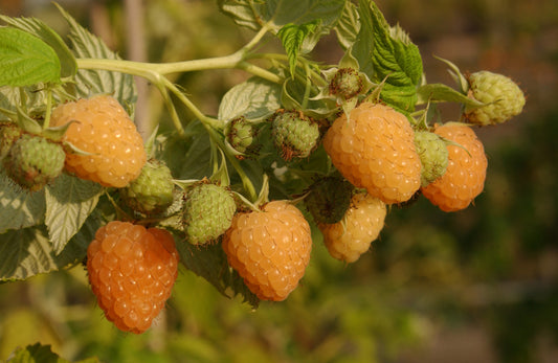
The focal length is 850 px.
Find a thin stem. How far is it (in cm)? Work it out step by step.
Pixel: (171, 109)
Edge pixels: (159, 84), (182, 136)
Span in the image = √((182 − 159)² + (136 − 84)²) = 57 px
True span ≈ 1.3 cm
Distance from the camera = focal length × true span / span in the image = 850 × 1.3 / 57 = 19.4 cm
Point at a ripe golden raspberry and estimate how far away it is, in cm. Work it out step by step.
Pixel: (132, 273)
Edge pixels: (130, 223), (135, 333)
Span in the image = √((135 − 130)² + (333 − 223)²) = 110 px
True span ≈ 2.4 cm
Distance from the camera = focal length × true span / span in the image = 850 × 2.4 / 110 = 18.5 cm
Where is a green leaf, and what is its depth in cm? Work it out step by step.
Pixel: (97, 76)
Edge pixels: (56, 4), (128, 106)
Span in the image = √((128 − 56)² + (106 − 4)²) = 125 px
True span ≈ 3.1 cm
Distance from the camera = focal length × true span / span in the image = 850 × 3.1 / 125 = 21.1 cm
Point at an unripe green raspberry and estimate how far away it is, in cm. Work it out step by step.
Pixel: (207, 212)
Edge pixels: (194, 244), (218, 185)
Span in the image = √((218 − 194)² + (244 − 185)²) = 64 px
True span ≈ 1.3 cm
Distance from the camera = focal length × true span / span in the image = 850 × 1.3 / 64 = 17.3 cm
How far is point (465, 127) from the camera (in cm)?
20.4
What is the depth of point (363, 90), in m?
0.19
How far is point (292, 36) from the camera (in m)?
0.19
